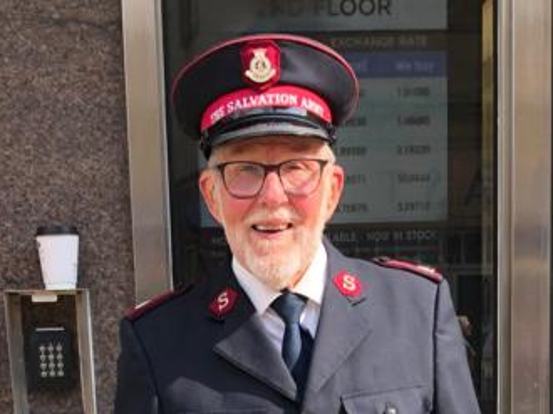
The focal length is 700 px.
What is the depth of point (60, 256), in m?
2.289
